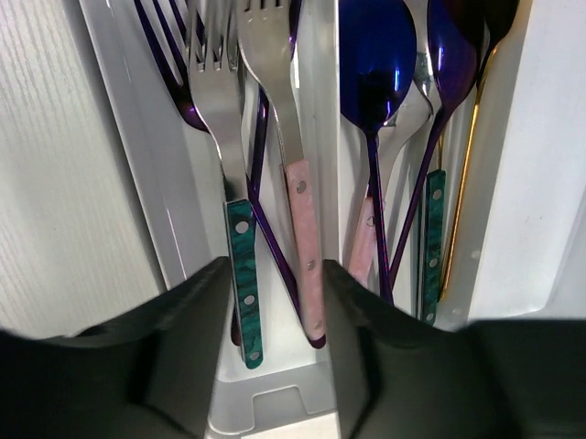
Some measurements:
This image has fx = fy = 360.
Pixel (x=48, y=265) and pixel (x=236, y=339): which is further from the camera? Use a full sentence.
Comparing pixel (x=236, y=339) and pixel (x=48, y=265), the more distant object is pixel (x=236, y=339).
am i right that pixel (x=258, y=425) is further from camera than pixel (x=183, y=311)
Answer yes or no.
Yes
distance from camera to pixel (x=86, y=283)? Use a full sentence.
Pixel (x=86, y=283) sits 187 mm from the camera.
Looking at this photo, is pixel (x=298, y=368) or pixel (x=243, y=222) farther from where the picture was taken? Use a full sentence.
Of the two, pixel (x=298, y=368) and pixel (x=243, y=222), the farther is pixel (x=298, y=368).
